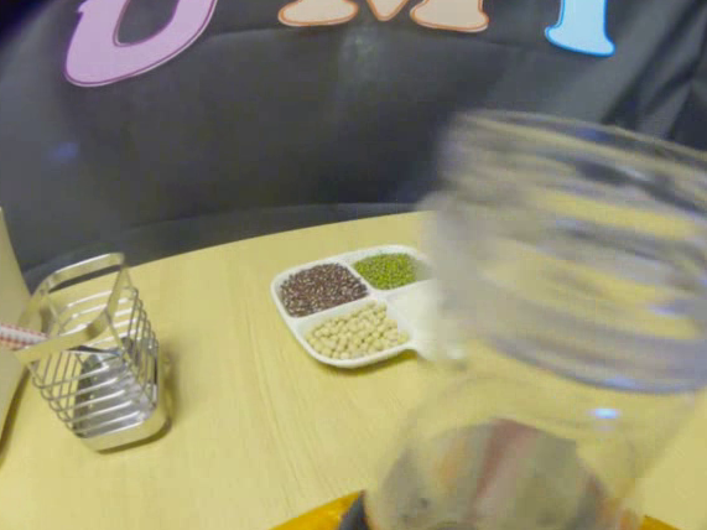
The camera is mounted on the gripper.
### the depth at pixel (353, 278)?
332 millimeters

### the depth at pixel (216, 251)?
430 millimeters

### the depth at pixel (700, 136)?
662 millimeters

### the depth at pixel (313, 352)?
250 millimeters

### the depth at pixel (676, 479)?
138 millimeters

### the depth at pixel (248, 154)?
536 millimeters

